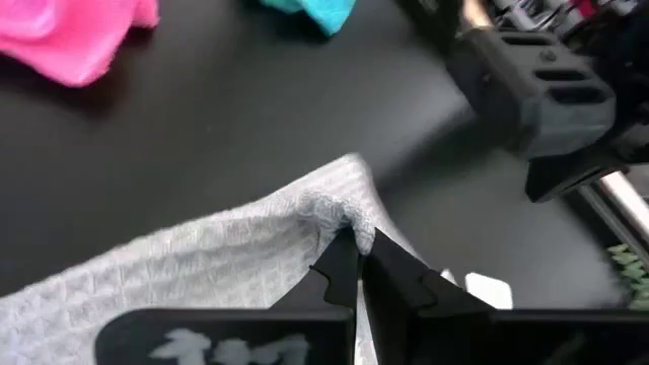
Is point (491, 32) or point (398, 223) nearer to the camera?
point (491, 32)

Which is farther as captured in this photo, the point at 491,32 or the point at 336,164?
the point at 336,164

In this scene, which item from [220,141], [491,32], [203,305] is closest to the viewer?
[491,32]

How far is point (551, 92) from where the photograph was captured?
10.8 cm

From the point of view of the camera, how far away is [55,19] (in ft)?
0.474

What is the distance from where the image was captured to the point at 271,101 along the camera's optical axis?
0.753 ft

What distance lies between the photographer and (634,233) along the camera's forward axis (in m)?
0.411

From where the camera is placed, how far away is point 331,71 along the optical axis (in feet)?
0.901

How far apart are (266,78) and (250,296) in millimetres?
150

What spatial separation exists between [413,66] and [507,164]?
5.90 inches

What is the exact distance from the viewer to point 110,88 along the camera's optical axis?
177 millimetres

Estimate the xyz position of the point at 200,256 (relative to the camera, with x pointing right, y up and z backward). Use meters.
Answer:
(-0.062, -0.035, -0.162)

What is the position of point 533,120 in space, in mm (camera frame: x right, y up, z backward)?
(67, 21, -105)

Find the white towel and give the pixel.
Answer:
(329, 215)

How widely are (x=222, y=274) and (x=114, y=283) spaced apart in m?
0.046

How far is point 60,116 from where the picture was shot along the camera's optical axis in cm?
16.0

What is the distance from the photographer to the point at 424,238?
0.250 m

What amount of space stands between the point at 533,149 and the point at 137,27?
22.4 centimetres
